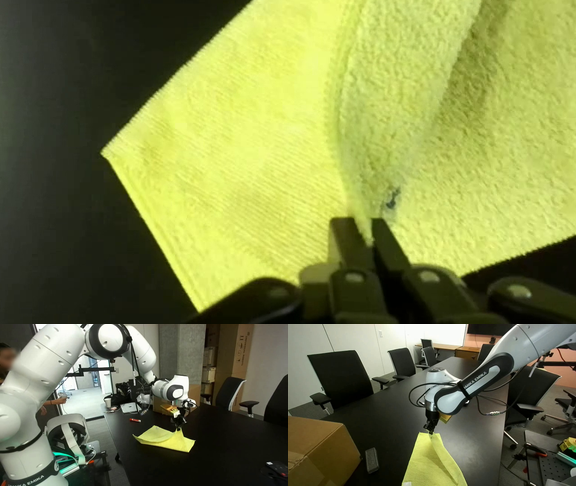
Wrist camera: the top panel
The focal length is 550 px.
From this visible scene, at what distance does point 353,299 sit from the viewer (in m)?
0.118

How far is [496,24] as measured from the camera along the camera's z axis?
0.690ft

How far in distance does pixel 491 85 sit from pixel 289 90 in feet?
0.256

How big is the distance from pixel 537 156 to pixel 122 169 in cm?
17.8

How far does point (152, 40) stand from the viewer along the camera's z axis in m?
0.245

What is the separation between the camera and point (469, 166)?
0.704 feet

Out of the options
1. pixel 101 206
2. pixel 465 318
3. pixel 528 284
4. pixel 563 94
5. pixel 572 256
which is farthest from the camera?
pixel 101 206

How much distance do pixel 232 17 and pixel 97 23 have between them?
0.196 ft

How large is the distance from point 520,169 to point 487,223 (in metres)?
0.024

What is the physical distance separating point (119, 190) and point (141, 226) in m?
0.021

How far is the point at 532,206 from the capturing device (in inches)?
8.44

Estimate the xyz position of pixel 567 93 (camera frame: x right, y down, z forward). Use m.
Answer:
(0.103, -0.025, 0.209)

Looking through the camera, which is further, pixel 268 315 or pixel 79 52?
pixel 79 52

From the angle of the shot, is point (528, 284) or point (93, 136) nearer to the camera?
point (528, 284)

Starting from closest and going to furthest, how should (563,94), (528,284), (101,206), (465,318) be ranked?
1. (465,318)
2. (528,284)
3. (563,94)
4. (101,206)

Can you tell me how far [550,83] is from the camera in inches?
8.24

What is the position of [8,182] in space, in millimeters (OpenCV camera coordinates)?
(-136, 10, 258)

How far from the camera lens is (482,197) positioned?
0.215 m

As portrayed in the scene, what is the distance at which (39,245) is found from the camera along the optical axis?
0.880 feet

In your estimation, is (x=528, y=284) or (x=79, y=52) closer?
(x=528, y=284)

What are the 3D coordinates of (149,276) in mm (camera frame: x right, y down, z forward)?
(-72, 60, 279)

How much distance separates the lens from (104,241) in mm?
271

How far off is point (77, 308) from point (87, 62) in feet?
0.423
